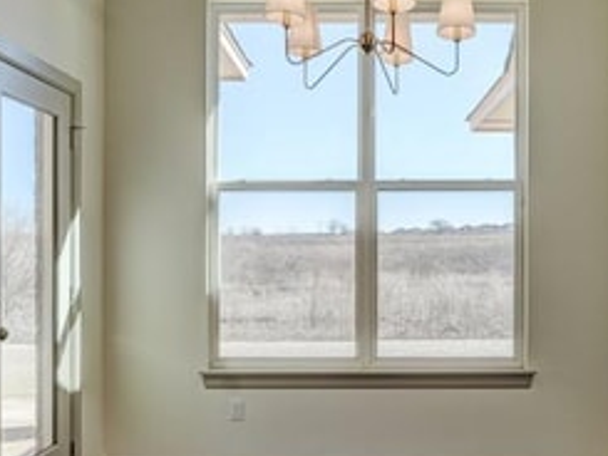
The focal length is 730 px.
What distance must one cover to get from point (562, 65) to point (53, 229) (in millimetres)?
2829

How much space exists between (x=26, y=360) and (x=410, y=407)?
1990 millimetres

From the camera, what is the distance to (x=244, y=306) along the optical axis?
4.20m

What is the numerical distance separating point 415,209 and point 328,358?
3.21 ft

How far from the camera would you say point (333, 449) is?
4.05 metres

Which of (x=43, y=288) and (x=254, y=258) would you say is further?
(x=254, y=258)

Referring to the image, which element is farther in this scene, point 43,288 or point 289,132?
point 289,132

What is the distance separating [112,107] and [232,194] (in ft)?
2.69

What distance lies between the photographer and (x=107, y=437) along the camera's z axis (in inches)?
165

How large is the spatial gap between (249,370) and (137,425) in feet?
2.32

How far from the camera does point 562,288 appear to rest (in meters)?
4.00

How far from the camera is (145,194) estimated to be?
4.22 m

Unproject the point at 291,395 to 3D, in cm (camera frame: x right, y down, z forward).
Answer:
(-6, 94, 409)

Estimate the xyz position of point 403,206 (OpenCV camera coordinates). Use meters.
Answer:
(0.58, -0.12, 4.13)

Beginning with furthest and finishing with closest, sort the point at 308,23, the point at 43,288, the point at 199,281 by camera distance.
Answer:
the point at 199,281
the point at 43,288
the point at 308,23

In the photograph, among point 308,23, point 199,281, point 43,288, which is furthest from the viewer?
point 199,281

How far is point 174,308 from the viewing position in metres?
4.19

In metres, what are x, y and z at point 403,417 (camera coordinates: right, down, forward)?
(0.57, 1.07, 4.03)

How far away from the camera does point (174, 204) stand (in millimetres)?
4199

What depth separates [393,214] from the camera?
4135 millimetres

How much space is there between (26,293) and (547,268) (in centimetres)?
268

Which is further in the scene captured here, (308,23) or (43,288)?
(43,288)

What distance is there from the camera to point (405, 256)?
13.5 ft
